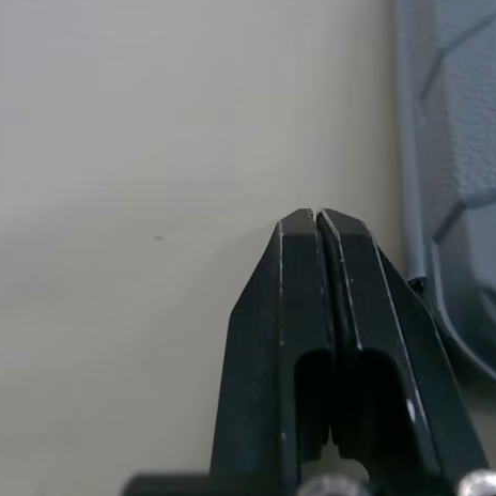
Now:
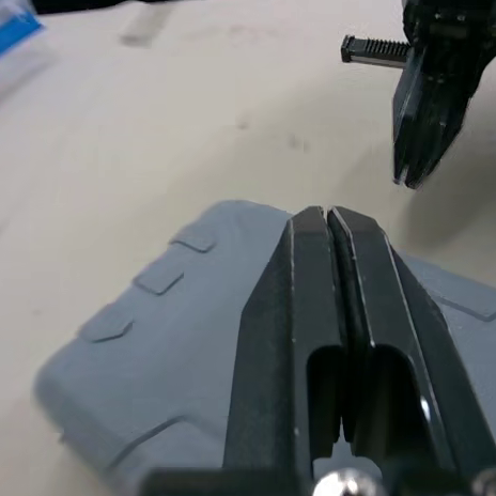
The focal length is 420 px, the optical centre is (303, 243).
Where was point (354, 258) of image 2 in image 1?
on the gripper
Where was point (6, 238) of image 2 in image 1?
out of view
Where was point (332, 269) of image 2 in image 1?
on the gripper
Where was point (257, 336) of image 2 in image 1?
on the gripper
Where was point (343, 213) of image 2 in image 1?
on the gripper
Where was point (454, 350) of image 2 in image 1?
on the gripper
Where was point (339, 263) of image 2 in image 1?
on the gripper
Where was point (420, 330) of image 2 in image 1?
on the gripper
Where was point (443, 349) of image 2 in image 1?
on the gripper
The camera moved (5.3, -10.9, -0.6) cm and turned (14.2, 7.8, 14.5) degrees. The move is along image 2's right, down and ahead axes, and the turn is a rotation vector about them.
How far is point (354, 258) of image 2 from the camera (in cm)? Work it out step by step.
In image 1: it moves with the camera, so can't triangulate
Depth by eye ≈ 7.0 cm
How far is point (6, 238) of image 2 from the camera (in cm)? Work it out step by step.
In image 1: out of view, so can't triangulate
Depth by eye ≈ 26.9 cm
